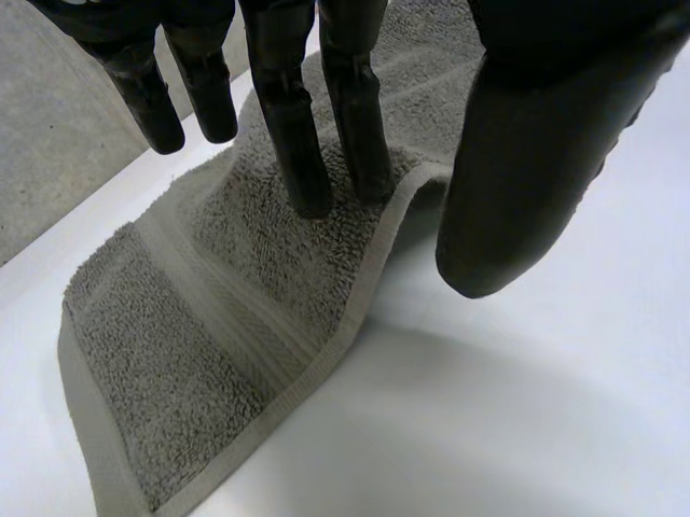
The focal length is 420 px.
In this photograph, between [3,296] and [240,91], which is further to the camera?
[240,91]

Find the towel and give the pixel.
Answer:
(215, 280)

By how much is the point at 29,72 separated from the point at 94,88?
2.64 inches

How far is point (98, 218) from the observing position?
1.548 ft

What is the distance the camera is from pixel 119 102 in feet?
1.850

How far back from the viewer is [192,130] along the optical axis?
0.565m

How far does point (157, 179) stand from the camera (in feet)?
1.568

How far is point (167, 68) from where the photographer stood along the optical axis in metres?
0.600

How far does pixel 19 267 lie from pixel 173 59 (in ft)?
1.135

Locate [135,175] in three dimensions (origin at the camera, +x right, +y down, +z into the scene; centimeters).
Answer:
(-26.6, -11.0, 53.2)

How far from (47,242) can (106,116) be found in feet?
0.607

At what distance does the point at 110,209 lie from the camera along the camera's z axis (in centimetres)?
47.5

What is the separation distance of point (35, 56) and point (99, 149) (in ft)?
0.387

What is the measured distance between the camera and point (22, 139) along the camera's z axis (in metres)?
0.495

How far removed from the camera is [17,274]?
45.7 cm

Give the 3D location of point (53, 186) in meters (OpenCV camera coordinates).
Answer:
(-0.366, -0.094, 0.524)
